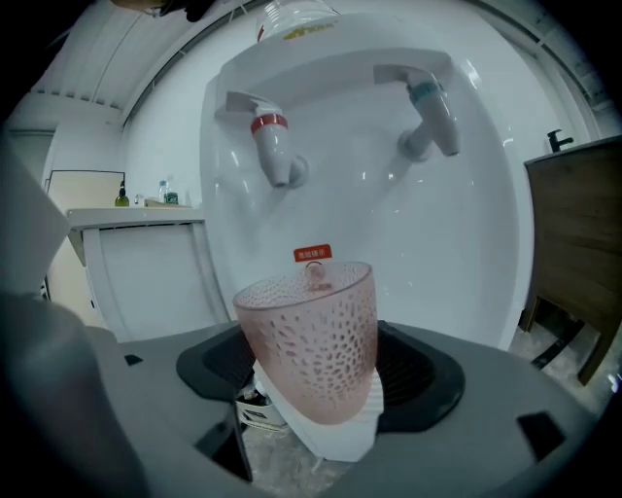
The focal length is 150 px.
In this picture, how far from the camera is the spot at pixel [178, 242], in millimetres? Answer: It's about 439 millimetres away.
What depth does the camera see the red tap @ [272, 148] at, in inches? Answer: Its depth is about 2.9 inches.
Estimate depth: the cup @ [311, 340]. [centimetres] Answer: 5.5 centimetres or so.
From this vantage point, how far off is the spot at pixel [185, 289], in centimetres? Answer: It's about 43.9 centimetres away.
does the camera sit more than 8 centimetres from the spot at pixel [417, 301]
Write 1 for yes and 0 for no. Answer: 1
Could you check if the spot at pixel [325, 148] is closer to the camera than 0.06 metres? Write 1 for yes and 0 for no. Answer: 0
